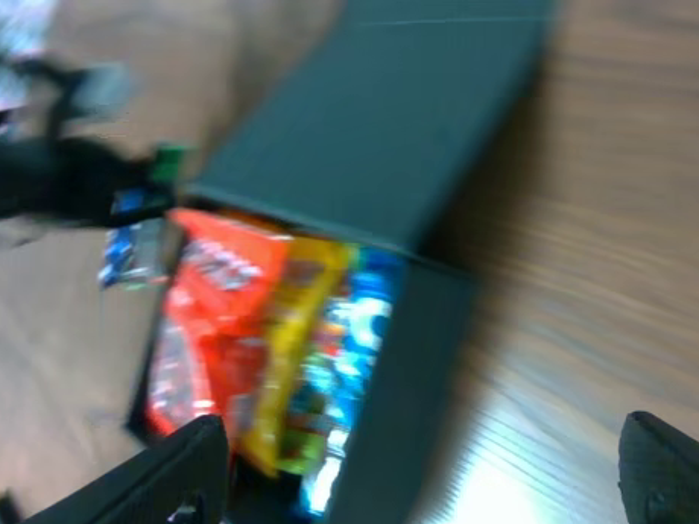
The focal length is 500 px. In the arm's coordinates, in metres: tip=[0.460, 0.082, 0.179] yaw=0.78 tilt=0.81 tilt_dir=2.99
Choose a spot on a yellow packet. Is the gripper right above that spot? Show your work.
Yellow packet: pixel (318, 263)
Where the gripper would land: (615, 401)
Offset right in the picture: about -0.167 m
Offset up in the picture: about 0.080 m
Picture right, in the arm's axes = (cos(yaw), sin(yaw)) = (cos(0.78), sin(0.78)) = (0.711, 0.703)
Picture up, in the arm's axes = (-sin(yaw), cos(yaw)) = (-0.703, 0.711)
Move = offset right * picture right + offset up * picture up = -0.167 * (0.711, 0.703) + 0.080 * (-0.703, 0.711) = (-0.175, -0.061) m
Goal = tip + move = (0.460, 0.082) + (-0.175, -0.061) = (0.285, 0.021) m
Length of the move = sqrt((-0.175)^2 + (-0.061)^2) = 0.185 m
Lined up (within 0.02 m)? 0.185 >= 0.02, so no
